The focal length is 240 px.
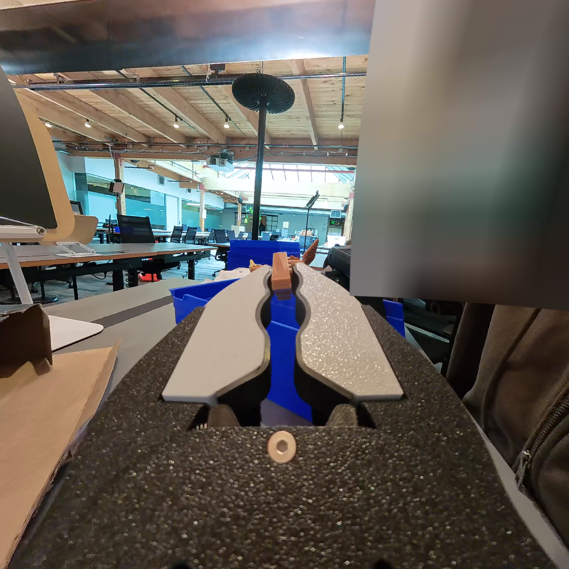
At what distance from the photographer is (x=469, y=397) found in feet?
0.98

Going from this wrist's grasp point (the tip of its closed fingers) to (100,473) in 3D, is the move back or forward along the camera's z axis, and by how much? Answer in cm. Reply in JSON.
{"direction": "back", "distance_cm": 9.5}

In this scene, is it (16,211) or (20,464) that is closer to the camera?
(20,464)

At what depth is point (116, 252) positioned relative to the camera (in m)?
1.95

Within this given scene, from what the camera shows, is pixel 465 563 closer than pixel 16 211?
Yes

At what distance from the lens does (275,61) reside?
10.712ft

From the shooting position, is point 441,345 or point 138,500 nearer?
point 138,500

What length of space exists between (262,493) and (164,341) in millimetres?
54

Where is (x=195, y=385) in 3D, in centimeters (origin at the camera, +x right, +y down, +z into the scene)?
(-2.5, 2.8, 6.6)

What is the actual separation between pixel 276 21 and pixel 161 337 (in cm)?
253.9

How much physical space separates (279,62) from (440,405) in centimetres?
446.1

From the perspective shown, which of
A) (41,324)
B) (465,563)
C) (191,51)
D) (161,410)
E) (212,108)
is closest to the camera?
(465,563)

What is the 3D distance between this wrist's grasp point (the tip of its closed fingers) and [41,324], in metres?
0.33

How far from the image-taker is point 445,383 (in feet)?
0.22

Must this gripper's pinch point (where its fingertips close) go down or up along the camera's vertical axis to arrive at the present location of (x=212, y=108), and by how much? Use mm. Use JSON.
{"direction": "up", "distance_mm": 3607}

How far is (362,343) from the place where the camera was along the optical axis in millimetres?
78

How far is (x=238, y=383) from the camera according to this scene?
67 millimetres

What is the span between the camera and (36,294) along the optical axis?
3.06 metres

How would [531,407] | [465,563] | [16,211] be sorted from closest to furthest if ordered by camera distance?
[465,563] < [531,407] < [16,211]

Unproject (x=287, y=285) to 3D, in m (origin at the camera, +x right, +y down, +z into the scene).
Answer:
(0.001, 0.001, 0.116)

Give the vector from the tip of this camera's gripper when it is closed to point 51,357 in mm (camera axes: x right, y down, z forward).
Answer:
(-279, 97, 142)

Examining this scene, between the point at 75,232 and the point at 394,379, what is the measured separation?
88.77 inches

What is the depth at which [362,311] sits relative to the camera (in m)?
0.09

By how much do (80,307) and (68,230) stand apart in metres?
0.17

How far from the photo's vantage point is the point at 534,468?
0.19 meters

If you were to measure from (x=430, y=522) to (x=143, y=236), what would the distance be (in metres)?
3.67

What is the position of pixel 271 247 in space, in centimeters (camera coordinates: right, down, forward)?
(-5.5, -16.4, 105.1)
